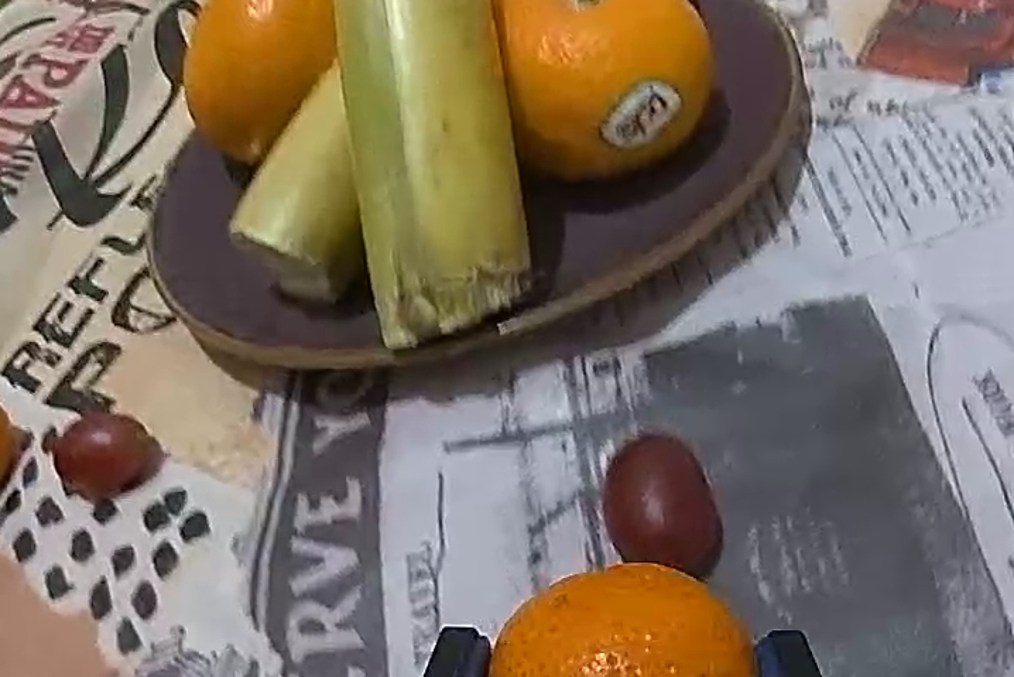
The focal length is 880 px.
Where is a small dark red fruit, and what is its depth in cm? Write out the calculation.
Position in the image: (658, 508)
Edge pixels: (603, 487), (717, 513)
Size in the image = sqrt((717 - 603)**2 + (513 - 487)**2) = 117 px
Physical size ~ 2.1 cm
Depth = focal length * physical size / size in the image = 880 * 2.1 / 117 = 15.8 cm
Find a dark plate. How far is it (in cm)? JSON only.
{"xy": [596, 239], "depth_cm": 20.6}
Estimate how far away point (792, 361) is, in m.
0.184
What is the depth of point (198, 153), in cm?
25.2
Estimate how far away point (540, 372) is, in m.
0.189
